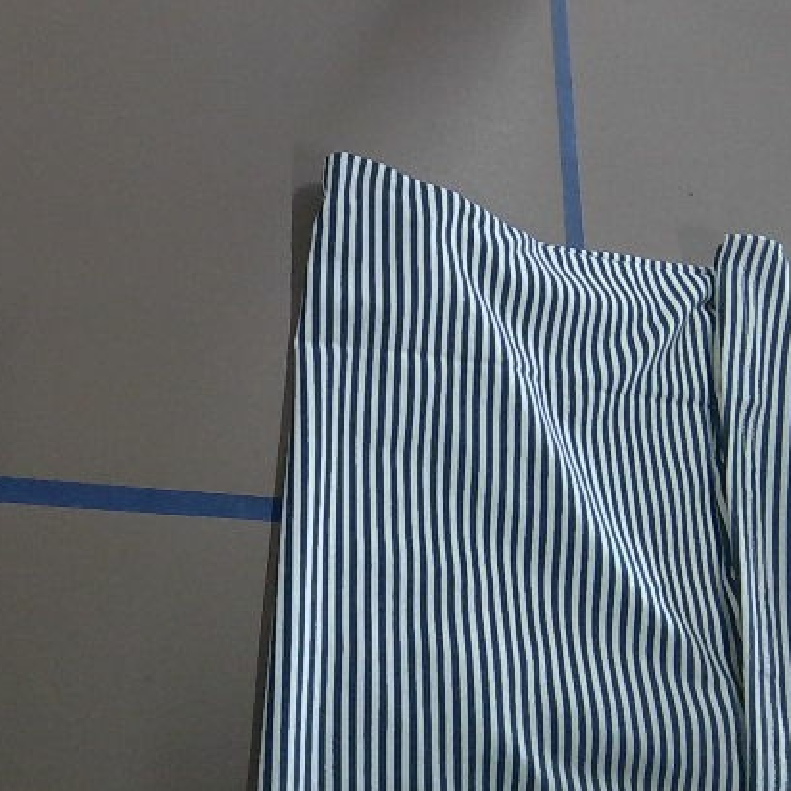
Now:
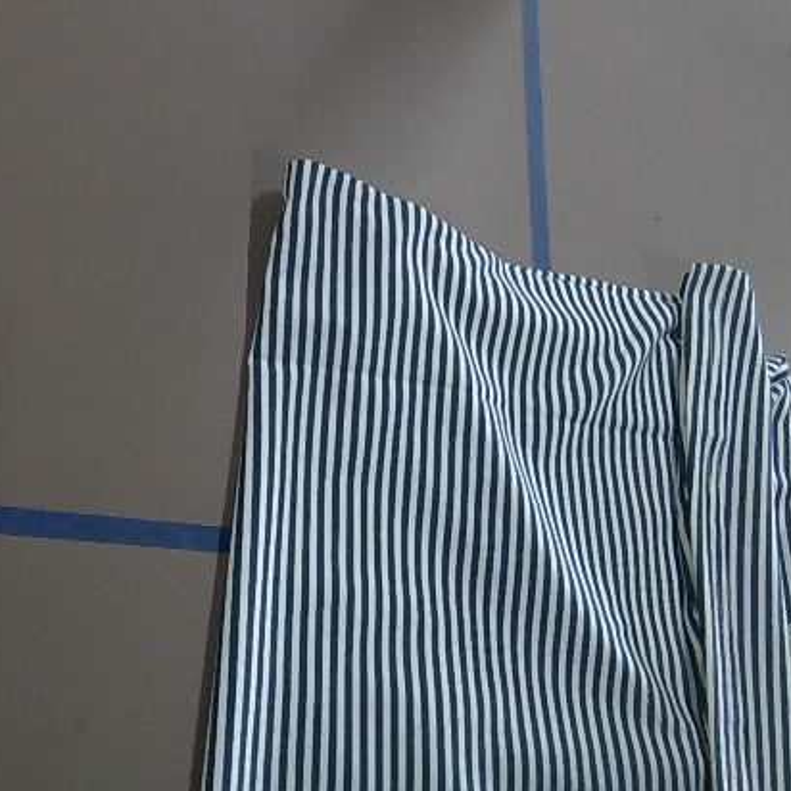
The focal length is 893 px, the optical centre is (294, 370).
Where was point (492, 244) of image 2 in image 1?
[525, 225]
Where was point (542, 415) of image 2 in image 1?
[578, 387]
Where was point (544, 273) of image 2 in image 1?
[577, 251]
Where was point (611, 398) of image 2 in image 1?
[646, 368]
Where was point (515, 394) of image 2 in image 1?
[551, 367]
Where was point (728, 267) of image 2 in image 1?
[761, 238]
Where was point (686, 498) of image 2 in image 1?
[722, 462]
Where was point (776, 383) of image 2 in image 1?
out of view
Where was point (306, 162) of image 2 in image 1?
[342, 154]
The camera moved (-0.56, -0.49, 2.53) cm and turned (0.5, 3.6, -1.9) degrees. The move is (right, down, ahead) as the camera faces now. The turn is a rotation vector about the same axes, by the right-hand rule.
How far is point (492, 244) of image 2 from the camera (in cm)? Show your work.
Match in image 1: (525, 225)
Lens distortion: small
Without the rotation = (525, 225) rotated by (-0.5, -3.6, 1.9) degrees = (470, 242)
Disparity in x = 470 - 492 = -22 px
Pixels from centre = 470 - 294 = 176 px
Depth = (focal length · move right - pixels from centre · move ahead) / disparity = (893 · (-0.56) - 176 · 2.53) / (-22) = (-500.08 - 445.28) / (-22) = -945.36 / (-22) = 43.0 cm
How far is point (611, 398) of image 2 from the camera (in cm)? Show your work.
Match in image 1: (646, 368)
Lens distortion: small
Without the rotation = (646, 368) rotated by (-0.5, -3.6, 1.9) degrees = (582, 386)
Disparity in x = 582 - 611 = -29 px
Pixels from centre = 582 - 294 = 288 px
Depth = (focal length · move right - pixels from centre · move ahead) / disparity = (893 · (-0.56) - 288 · 2.53) / (-29) = (-500.08 - 728.64) / (-29) = -1228.72 / (-29) = 42.4 cm
